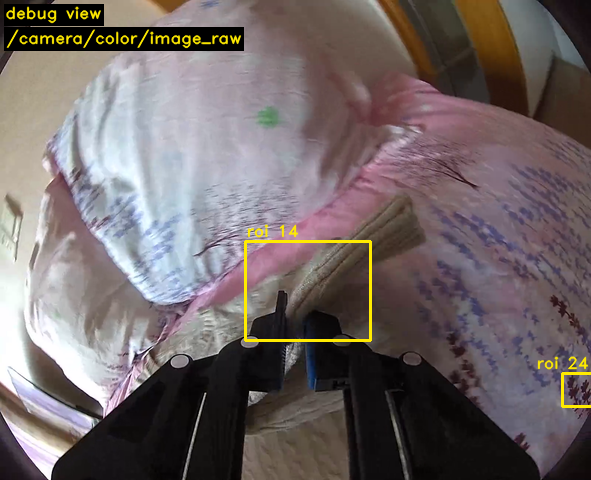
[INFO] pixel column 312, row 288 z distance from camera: 10.1 centimeters.
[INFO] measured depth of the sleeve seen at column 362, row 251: 10.1 centimeters.
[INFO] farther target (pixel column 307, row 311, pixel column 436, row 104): Pixel column 436, row 104.
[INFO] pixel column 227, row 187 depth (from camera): 22.5 centimeters.
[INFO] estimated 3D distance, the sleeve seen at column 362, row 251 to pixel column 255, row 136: 16.5 centimeters.
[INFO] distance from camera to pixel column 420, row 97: 29.5 centimeters.
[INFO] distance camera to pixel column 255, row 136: 20.5 centimeters.
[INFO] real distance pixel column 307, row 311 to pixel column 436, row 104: 36.7 centimeters.
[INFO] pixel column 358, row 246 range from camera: 10.1 centimeters.
